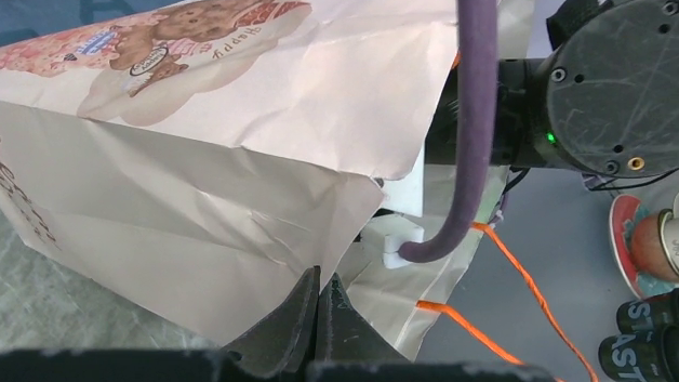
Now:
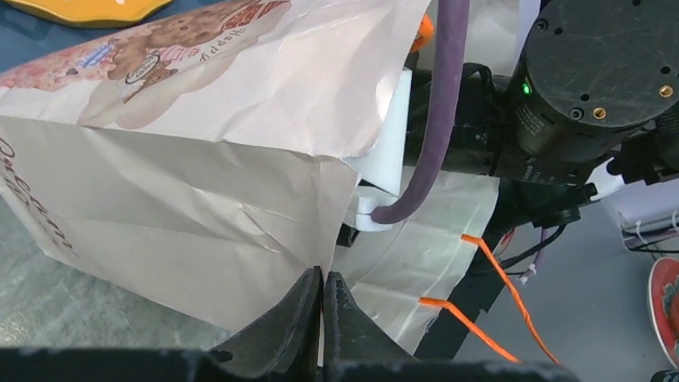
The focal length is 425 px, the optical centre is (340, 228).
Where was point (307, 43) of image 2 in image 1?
moved
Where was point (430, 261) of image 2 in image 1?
hidden
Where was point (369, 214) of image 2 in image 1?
moved
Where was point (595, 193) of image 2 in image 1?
hidden
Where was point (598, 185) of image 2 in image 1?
hidden
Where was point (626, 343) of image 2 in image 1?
[593, 280]
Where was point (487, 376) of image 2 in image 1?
on the gripper
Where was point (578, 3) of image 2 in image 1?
moved
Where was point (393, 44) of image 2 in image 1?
moved
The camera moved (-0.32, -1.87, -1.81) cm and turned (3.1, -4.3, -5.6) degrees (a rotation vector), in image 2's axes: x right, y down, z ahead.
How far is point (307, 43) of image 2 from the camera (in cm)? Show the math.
In image 1: it moved, so can't triangulate
Estimated depth ≈ 14.4 cm
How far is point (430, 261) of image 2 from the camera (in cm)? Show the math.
In image 1: hidden, so can't triangulate
Estimated depth ≈ 25.9 cm
